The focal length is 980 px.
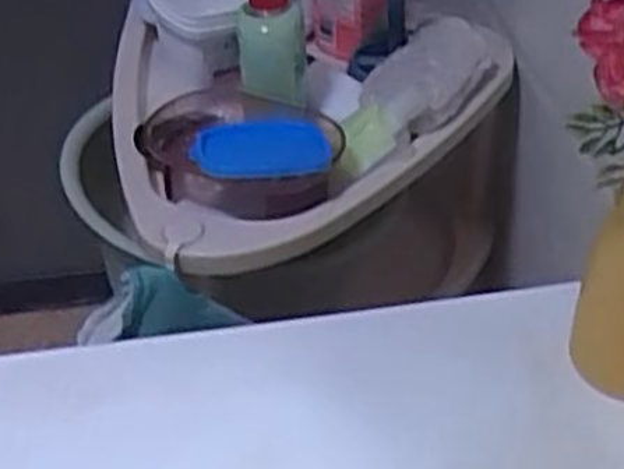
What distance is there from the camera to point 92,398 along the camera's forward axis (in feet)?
1.973

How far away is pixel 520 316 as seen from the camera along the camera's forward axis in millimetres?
623

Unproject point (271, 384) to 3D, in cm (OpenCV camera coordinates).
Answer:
(-2.4, 8.9, 59.9)

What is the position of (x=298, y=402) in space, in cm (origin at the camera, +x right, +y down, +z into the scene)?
(-0.8, 9.8, 58.9)

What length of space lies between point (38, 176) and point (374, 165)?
1.108 meters

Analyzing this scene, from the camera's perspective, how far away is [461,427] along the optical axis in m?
0.569

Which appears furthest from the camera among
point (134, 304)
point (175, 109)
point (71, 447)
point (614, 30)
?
point (175, 109)

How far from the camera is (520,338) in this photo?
607 millimetres

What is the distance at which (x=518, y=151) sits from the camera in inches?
37.47

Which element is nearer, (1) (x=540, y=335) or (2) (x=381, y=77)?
(1) (x=540, y=335)

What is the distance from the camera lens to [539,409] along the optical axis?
1.878 feet

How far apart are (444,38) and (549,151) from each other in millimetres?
160

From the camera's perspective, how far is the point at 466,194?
1.035 m

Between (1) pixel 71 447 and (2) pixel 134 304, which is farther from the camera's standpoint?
(2) pixel 134 304

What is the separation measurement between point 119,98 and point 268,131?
0.309 metres

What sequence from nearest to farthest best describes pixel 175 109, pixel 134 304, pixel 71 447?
pixel 71 447 → pixel 134 304 → pixel 175 109

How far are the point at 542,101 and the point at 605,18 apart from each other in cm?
44.1

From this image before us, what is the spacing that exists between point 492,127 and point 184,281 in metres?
0.374

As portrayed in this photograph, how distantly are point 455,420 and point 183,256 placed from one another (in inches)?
8.82

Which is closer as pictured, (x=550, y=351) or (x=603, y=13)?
(x=603, y=13)

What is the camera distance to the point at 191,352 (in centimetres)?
61.5

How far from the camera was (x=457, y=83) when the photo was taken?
0.811 meters

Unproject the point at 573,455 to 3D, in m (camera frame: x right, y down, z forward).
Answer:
(0.141, 0.119, 0.549)
